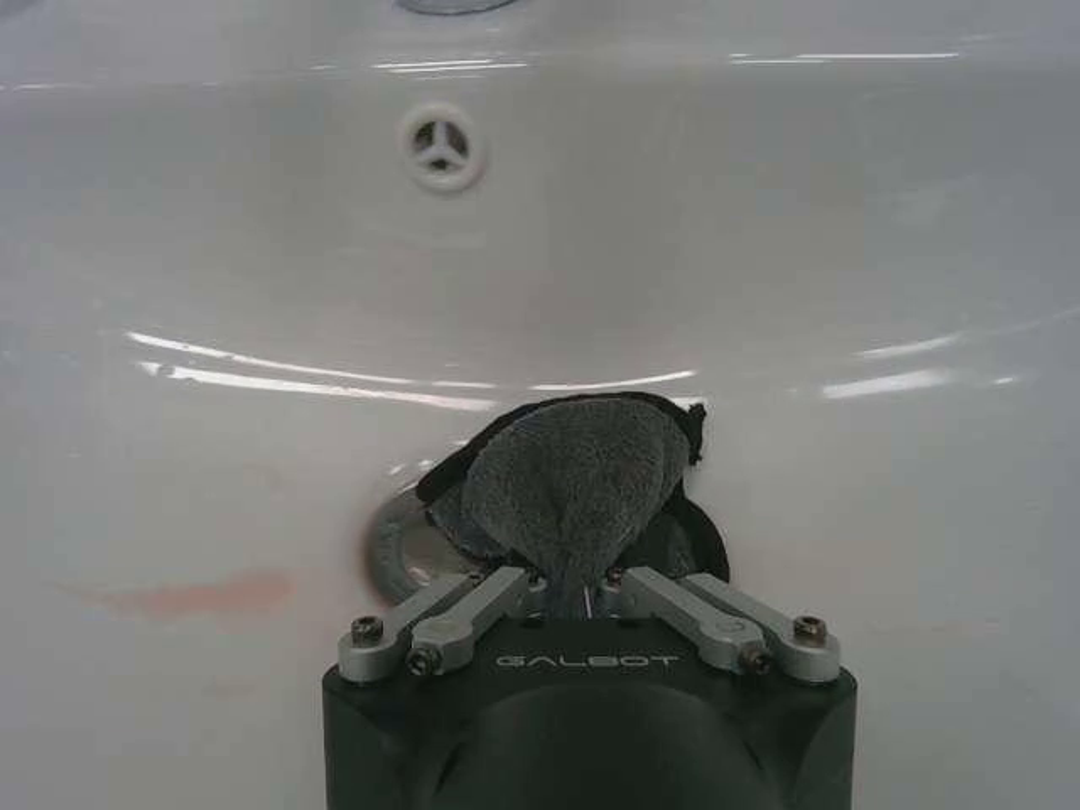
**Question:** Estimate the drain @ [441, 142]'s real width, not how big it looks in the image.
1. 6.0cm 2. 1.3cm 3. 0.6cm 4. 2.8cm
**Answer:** 4.

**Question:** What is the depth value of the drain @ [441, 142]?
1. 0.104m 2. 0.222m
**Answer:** 2.

